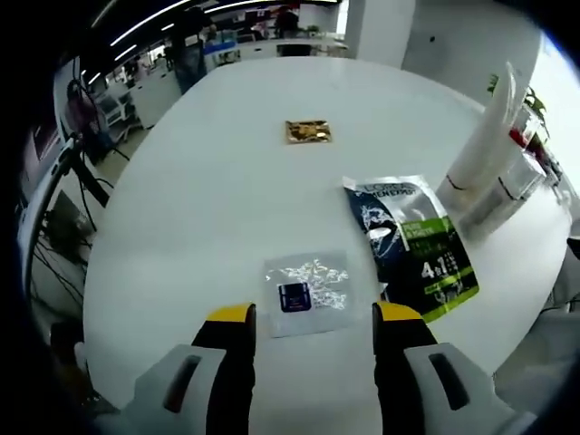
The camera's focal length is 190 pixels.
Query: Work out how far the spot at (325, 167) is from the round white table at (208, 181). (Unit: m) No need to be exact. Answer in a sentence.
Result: The segment joining the spot at (325, 167) and the round white table at (208, 181) has a length of 0.14 meters.
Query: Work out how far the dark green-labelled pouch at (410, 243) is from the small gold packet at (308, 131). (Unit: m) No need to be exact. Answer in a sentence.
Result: The segment joining the dark green-labelled pouch at (410, 243) and the small gold packet at (308, 131) has a length of 0.20 meters.
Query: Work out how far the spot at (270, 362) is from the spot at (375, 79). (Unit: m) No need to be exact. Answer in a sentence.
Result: The segment joining the spot at (270, 362) and the spot at (375, 79) has a length of 0.72 meters.
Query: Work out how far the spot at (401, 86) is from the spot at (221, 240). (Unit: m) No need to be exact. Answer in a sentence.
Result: The segment joining the spot at (401, 86) and the spot at (221, 240) has a length of 0.68 meters.
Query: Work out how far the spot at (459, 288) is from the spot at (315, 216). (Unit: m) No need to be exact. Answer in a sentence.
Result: The segment joining the spot at (459, 288) and the spot at (315, 216) has a length of 0.16 meters.
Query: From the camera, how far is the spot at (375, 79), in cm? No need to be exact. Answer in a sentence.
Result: The spot at (375, 79) lies at roughly 47 centimeters from the camera.
